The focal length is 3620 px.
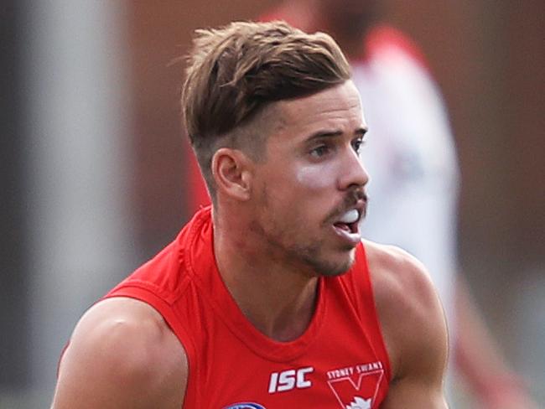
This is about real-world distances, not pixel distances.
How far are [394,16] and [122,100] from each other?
2020mm

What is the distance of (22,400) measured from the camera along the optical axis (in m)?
19.5

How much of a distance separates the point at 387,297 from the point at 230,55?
793 mm

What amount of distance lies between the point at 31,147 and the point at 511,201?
454cm

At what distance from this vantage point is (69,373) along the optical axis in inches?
328

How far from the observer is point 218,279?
877 cm

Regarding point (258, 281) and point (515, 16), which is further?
point (515, 16)

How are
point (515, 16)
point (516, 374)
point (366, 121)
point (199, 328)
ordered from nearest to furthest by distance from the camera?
1. point (199, 328)
2. point (366, 121)
3. point (516, 374)
4. point (515, 16)

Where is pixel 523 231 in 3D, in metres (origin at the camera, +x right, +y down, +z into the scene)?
(1.64, 0.18, 23.64)

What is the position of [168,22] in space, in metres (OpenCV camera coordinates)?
(-0.62, -1.08, 21.41)

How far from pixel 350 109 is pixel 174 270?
595mm

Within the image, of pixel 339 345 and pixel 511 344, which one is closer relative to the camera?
pixel 339 345

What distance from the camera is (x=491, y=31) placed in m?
23.3

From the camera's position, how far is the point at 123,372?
8.28 m

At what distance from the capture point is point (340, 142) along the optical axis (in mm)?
8523

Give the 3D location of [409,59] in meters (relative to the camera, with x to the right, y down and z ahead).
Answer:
(0.51, -0.55, 13.55)

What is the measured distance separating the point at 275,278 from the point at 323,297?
0.14 meters

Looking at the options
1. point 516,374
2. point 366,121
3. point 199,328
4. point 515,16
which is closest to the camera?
point 199,328

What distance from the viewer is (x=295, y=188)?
8.53m

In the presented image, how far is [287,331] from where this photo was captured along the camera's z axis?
8914 mm

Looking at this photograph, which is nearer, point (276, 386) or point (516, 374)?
point (276, 386)

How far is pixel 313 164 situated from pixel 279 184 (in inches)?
5.2

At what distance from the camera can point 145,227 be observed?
828 inches
